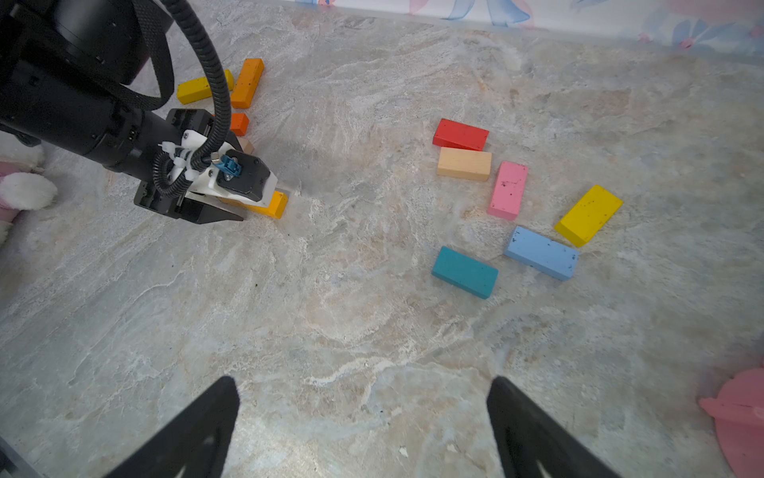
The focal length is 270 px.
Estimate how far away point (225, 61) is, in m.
0.47
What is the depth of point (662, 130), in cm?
31.4
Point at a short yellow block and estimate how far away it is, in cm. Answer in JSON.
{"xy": [585, 220], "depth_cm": 27.6}
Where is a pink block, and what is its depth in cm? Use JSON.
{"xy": [513, 173], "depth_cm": 30.7}
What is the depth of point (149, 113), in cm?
23.7
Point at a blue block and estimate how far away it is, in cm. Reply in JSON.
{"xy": [465, 273], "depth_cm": 27.7}
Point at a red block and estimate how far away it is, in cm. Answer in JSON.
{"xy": [455, 135], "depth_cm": 33.6}
